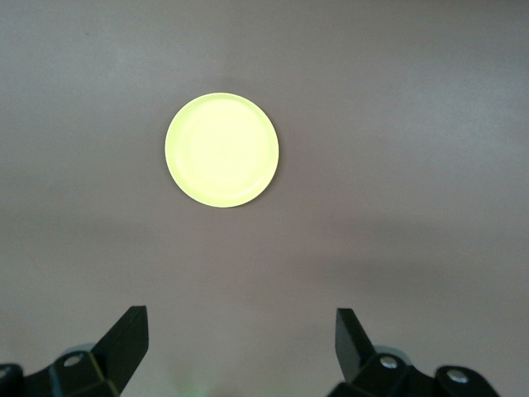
how much further forward from the jaw tips to the yellow plate at pixel x=222, y=150
(1) 38.6 centimeters
(2) 22.5 centimeters
(1) 38.6 centimeters
Is the yellow plate at pixel x=222, y=150 to the gripper's left or to its right?
(1) left
(2) right
(1) left
How far do you have to raise or lower the gripper, in its own frame, to point straight at the yellow plate at pixel x=222, y=150?
(1) up by 9.7 centimeters
(2) down by 9.7 centimeters
(1) up by 9.7 centimeters
